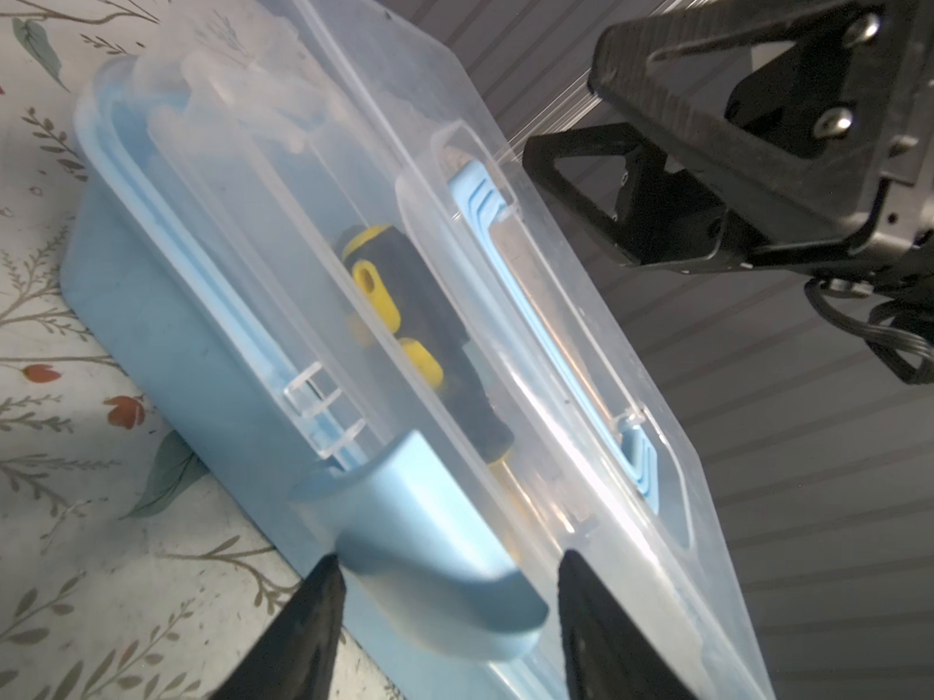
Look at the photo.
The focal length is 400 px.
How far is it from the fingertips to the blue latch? Roughly 2.3 cm
